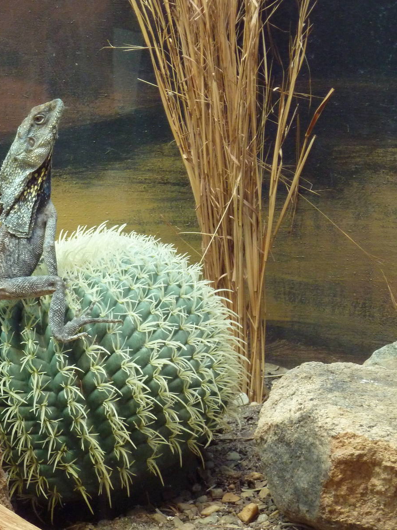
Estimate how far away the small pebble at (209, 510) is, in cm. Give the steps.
Edges: (200, 515), (219, 505)
Physical span ≈ 2.0 cm
Span in the image = √((219 - 200)² + (515 - 505)²) = 21 px
Focal length ≈ 2420 px
Distance from the camera = focal length · physical span / span in the image = 2420 · 2.0 / 21 = 230.5 cm
